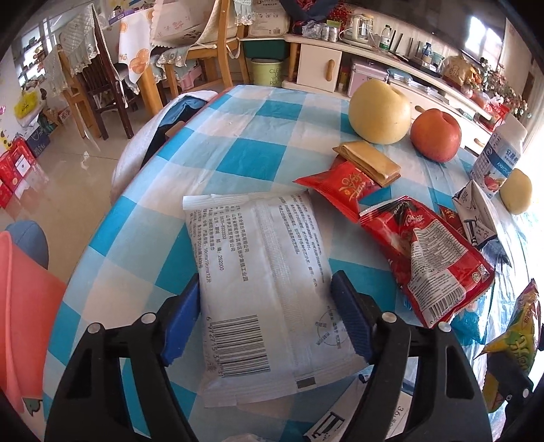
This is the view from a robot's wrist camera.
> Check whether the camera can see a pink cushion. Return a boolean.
False
